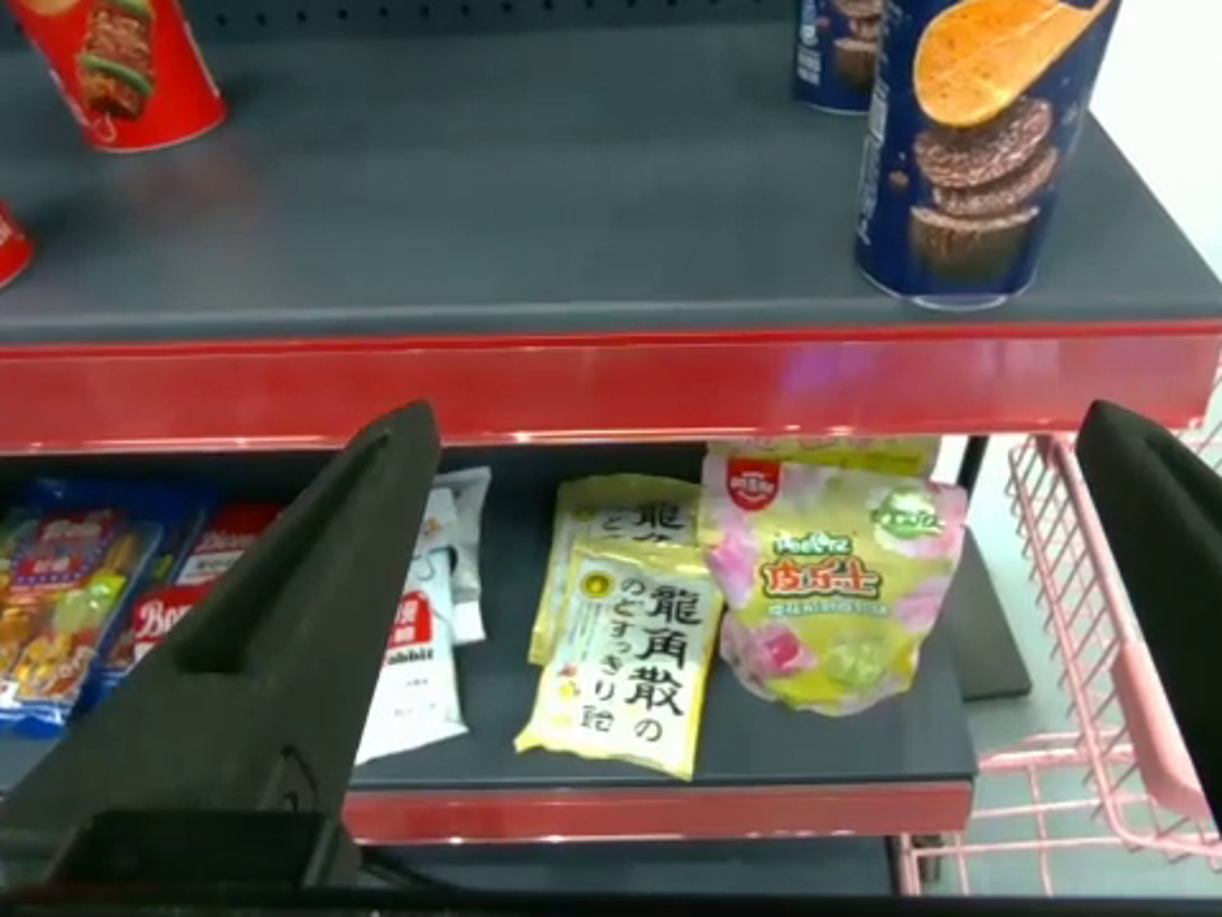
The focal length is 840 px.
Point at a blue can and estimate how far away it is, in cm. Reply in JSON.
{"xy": [973, 141], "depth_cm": 24.9}
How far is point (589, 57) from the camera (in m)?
0.474
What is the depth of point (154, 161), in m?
0.400
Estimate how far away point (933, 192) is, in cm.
26.2
